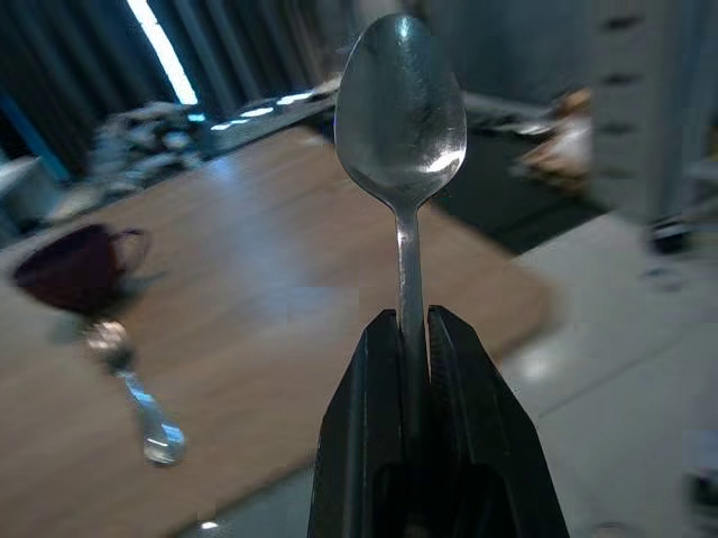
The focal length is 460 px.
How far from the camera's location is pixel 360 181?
0.14 m

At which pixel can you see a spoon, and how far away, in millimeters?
(403, 113), 129 millimeters

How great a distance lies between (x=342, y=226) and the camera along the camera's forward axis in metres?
0.41

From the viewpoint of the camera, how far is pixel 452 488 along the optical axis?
0.222 feet

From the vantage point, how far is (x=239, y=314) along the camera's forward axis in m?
0.34

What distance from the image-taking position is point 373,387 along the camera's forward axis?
3.03 inches

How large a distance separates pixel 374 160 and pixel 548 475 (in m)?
0.09

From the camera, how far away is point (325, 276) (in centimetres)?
34.9

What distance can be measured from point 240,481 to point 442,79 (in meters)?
0.20

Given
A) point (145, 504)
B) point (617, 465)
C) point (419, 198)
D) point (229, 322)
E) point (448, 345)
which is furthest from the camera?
point (617, 465)

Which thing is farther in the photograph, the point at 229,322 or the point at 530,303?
the point at 229,322

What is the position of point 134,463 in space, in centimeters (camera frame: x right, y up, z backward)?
(-12.3, -11.0, -24.8)

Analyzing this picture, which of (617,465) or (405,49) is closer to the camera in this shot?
(405,49)

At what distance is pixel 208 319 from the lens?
0.35 m

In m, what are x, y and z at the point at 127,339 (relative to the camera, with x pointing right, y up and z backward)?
(-0.183, -0.060, -0.358)

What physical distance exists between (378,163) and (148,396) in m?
0.24

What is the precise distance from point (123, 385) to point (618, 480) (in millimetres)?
930

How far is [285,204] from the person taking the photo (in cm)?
49.9
